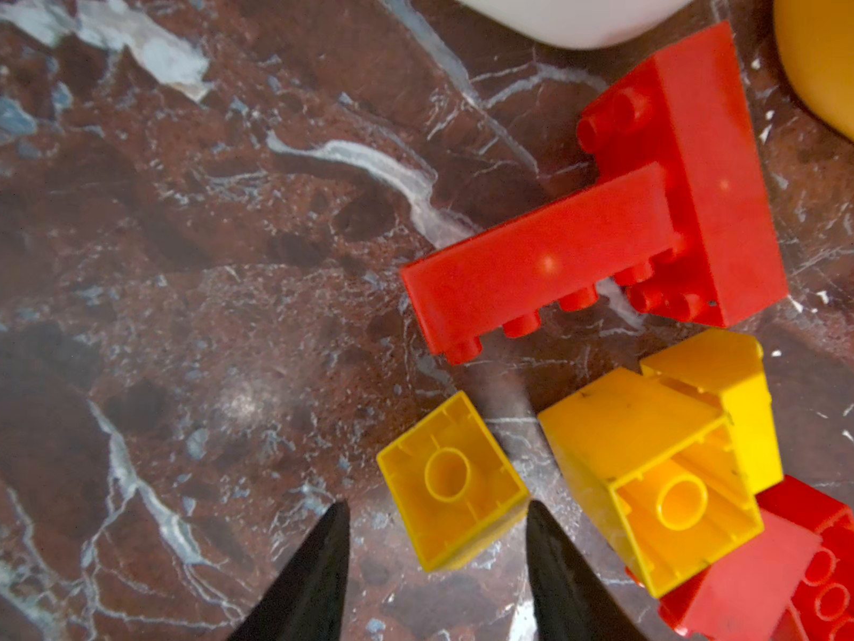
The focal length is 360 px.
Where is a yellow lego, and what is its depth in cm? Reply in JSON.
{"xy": [461, 495], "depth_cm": 9.6}
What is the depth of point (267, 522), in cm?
11.3
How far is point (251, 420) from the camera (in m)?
0.108
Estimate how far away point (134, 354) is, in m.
0.101
